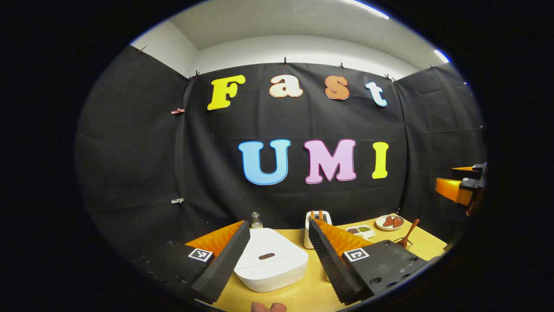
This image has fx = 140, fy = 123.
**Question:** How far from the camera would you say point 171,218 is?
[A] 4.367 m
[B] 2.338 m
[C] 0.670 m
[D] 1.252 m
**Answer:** [C]

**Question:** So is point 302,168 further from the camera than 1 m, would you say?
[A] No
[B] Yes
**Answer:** [A]

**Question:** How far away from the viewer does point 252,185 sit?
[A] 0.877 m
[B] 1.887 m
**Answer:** [A]

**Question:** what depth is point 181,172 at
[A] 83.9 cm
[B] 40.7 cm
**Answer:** [A]

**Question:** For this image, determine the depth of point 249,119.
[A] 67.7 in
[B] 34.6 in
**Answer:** [B]

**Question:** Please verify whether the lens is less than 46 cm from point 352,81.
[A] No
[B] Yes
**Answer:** [A]

